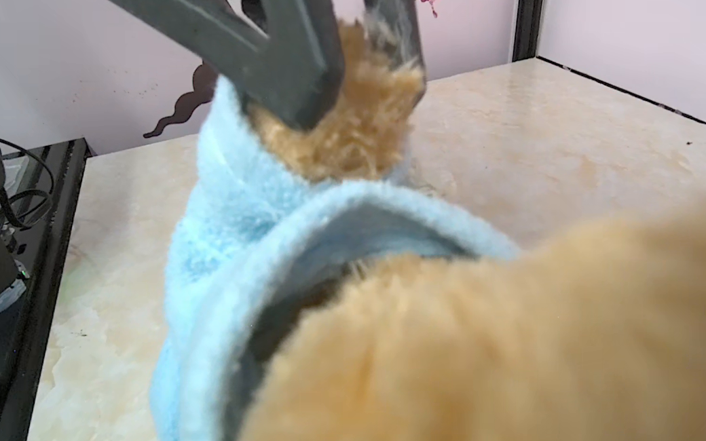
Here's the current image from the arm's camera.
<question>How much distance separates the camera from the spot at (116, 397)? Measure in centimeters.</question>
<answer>about 30.4 centimeters</answer>
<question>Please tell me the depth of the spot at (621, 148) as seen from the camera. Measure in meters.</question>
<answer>about 0.501 meters</answer>
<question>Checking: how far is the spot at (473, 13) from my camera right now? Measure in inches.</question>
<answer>about 29.9 inches</answer>
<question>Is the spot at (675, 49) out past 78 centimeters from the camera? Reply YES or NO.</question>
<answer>NO</answer>
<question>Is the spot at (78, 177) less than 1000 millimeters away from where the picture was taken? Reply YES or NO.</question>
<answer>YES</answer>
